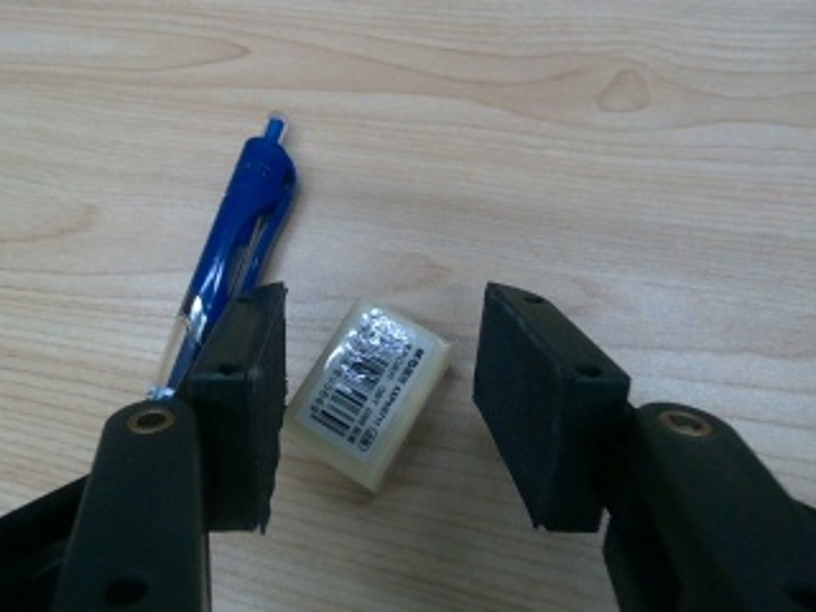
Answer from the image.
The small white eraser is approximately two centimetres in width.
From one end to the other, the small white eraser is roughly three centimetres.
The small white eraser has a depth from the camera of eleven centimetres.
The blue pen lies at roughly thirteen centimetres from the camera.
